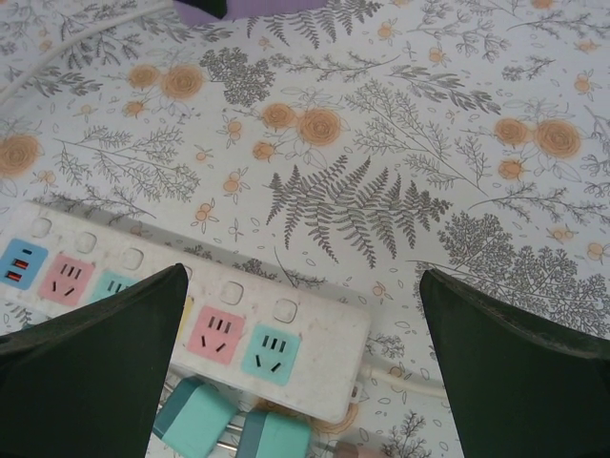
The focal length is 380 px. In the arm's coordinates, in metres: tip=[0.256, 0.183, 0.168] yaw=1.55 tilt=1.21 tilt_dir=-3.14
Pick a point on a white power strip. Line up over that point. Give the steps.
White power strip: at (286, 324)
Spot straight below the gripper: (316, 314)
Gap right in the image ≈ -0.021 m
Gap up in the image ≈ -0.007 m
Image right, in the arm's axes = (cos(yaw), sin(yaw)) = (cos(1.55), sin(1.55)) = (0.021, 1.000)
Image up, in the arm's axes = (-sin(yaw), cos(yaw)) = (-1.000, 0.021)
Move = gap right · image right + gap up · image up = -0.021 · (0.021, 1.000) + (-0.007) · (-1.000, 0.021) = (0.007, -0.021) m
Target = tip + move = (0.256, 0.183) + (0.007, -0.021) = (0.263, 0.162) m
Length of the move = √(0.007² + (-0.021)²) = 0.022 m
Lined up before moving (within 0.02 m)? 0.022 ≥ 0.02, so no
